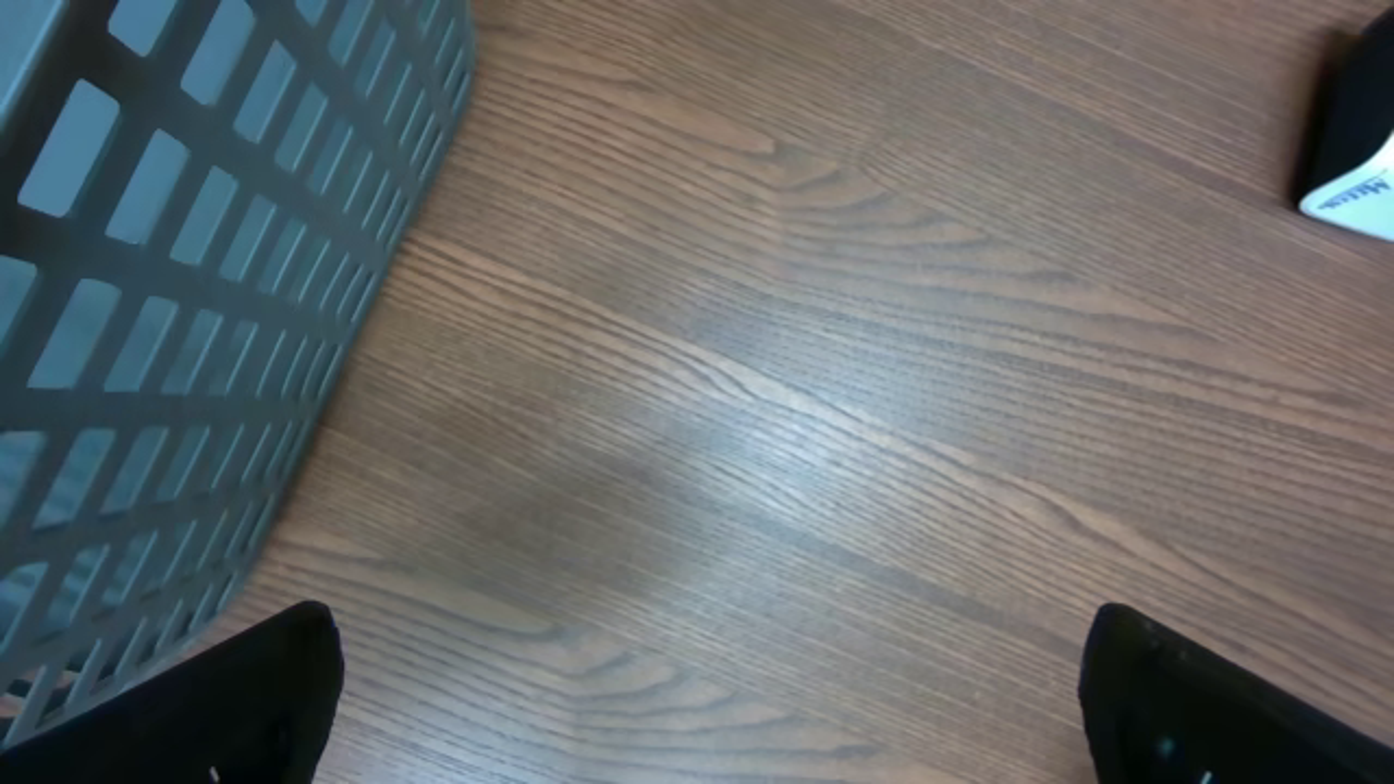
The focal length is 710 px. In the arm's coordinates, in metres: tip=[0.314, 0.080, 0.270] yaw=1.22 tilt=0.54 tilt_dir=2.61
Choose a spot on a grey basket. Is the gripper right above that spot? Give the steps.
Grey basket: pixel (229, 127)
Spot straight below the gripper: (643, 498)
Gap right in the picture ≈ -0.111 m
Gap up in the picture ≈ 0.106 m
Picture right, in the arm's axes = (cos(yaw), sin(yaw)) = (cos(1.22), sin(1.22)) = (0.344, 0.939)
Picture up, in the arm's axes = (-sin(yaw), cos(yaw)) = (-0.939, 0.344)
Move = gap right · picture right + gap up · picture up = -0.111 · (0.344, 0.939) + 0.106 · (-0.939, 0.344) = (-0.138, -0.068) m
New position = tip + move = (0.314, 0.080) + (-0.138, -0.068) = (0.176, 0.012) m
Length of the move = √((-0.138)² + (-0.068)²) = 0.154 m
Lined up (within 0.02 m)? 0.154 ≥ 0.02, so no
